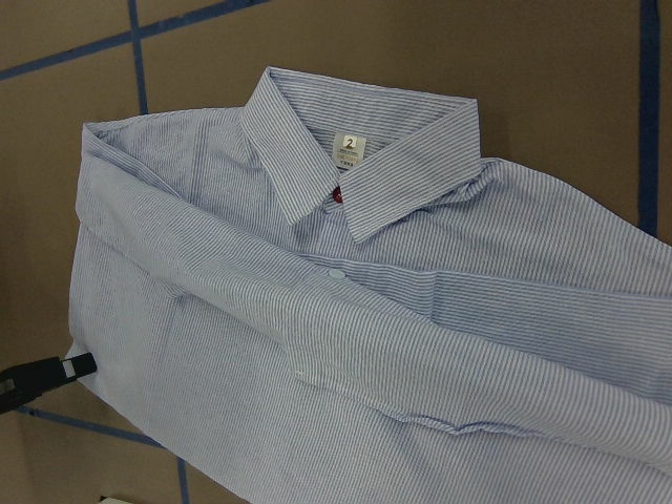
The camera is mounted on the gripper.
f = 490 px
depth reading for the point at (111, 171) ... 43.4cm.
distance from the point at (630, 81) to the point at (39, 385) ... 52.1cm.
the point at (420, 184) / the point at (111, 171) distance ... 28.1cm.
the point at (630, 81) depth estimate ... 27.3cm.
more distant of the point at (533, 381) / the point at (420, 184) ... The point at (420, 184).
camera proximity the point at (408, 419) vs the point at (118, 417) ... The point at (408, 419).
